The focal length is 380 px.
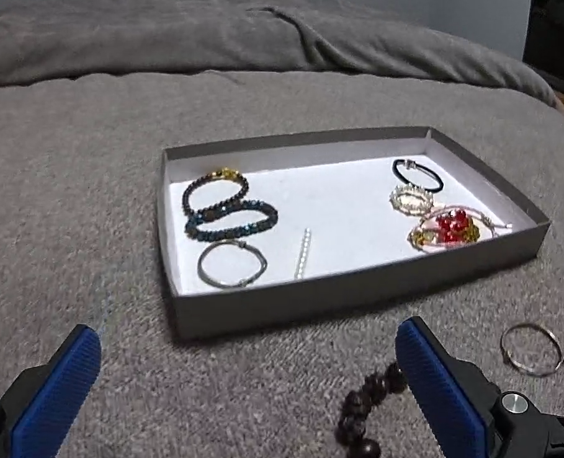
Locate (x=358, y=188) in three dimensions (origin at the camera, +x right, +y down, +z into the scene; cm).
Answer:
(7.1, -3.8, 34.9)

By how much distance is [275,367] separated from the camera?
19.2 cm

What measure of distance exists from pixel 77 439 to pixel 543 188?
49.6cm

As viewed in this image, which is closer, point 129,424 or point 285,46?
point 129,424

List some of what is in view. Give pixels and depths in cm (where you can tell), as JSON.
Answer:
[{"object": "thin silver bangle", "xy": [531, 349]}, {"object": "black hair tie", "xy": [417, 175]}, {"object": "grey shallow tray", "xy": [486, 178], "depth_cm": 33.5}, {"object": "pearl strand", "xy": [303, 253]}, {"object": "dark wooden bead bracelet", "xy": [380, 438]}]

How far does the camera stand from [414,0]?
7.074 ft

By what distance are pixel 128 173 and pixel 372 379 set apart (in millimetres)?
288

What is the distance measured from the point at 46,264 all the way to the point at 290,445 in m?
0.204

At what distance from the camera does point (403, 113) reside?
1.801ft

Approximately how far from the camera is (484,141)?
489 mm

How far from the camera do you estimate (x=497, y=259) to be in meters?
0.252

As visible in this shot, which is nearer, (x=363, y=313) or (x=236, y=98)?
(x=363, y=313)

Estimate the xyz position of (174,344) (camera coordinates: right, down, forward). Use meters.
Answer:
(-0.059, 0.065, 0.200)

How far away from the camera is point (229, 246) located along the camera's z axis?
0.273 m

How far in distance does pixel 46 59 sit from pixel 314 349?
76.0 centimetres

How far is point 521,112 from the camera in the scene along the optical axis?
25.99 inches

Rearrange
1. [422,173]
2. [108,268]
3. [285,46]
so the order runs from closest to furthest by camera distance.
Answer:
1. [108,268]
2. [422,173]
3. [285,46]

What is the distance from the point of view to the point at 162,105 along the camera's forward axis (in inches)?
20.39
